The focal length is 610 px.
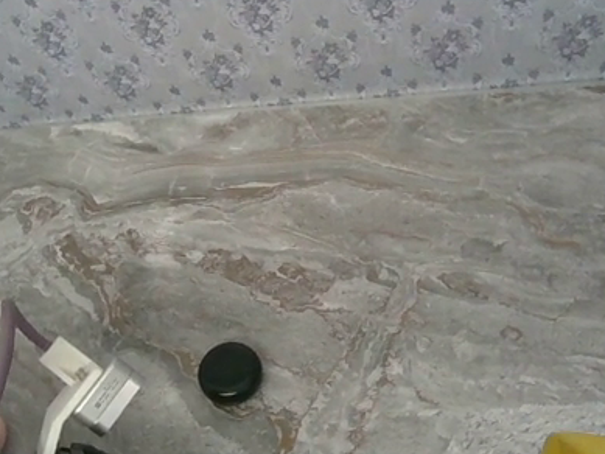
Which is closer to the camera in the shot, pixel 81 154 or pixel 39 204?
pixel 39 204

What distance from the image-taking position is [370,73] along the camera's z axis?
64.4 cm

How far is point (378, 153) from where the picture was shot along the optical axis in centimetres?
59.1

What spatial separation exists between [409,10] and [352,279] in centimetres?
26.5

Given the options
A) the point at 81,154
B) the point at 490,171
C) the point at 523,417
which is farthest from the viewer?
the point at 81,154

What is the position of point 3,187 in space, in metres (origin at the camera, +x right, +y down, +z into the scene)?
(-0.333, -0.045, 0.645)

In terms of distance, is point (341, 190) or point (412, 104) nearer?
point (341, 190)

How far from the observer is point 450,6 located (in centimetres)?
58.1

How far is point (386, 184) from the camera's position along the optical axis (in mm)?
565

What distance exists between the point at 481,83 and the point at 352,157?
0.540 ft

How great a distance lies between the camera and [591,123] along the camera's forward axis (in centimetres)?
57.4

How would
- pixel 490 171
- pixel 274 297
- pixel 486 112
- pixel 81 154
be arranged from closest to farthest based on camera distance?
pixel 274 297 → pixel 490 171 → pixel 486 112 → pixel 81 154

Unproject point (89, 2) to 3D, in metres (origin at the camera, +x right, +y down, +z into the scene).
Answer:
(-0.215, -0.228, 0.596)

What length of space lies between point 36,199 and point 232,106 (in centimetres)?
23.6

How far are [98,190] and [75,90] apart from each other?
14.7 centimetres

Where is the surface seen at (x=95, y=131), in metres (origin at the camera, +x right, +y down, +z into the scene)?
(-0.238, -0.111, 0.680)

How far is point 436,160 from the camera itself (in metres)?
0.574

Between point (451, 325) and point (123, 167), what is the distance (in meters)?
0.371

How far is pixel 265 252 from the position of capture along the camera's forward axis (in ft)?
1.757

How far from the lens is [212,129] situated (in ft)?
2.135

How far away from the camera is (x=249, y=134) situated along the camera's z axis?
0.636 metres

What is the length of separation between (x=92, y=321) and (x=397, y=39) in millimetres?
395

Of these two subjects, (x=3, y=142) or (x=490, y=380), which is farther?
(x=3, y=142)
